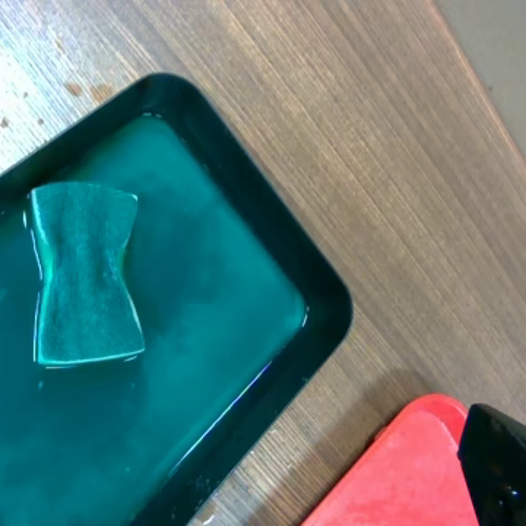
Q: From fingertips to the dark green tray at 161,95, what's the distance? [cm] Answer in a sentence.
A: Measured at the fingertips, my distance to the dark green tray at 161,95 is 22.2 cm.
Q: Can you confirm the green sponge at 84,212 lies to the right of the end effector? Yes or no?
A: no
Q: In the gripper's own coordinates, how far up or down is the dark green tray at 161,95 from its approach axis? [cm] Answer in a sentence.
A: The up/down move of the end effector in its own frame that lines it up with the dark green tray at 161,95 is 3.9 cm up.
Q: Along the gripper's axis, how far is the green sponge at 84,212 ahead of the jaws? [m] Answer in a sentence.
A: In the pointing direction, the distance still to close between the jaws and the green sponge at 84,212 is 0.154 m.
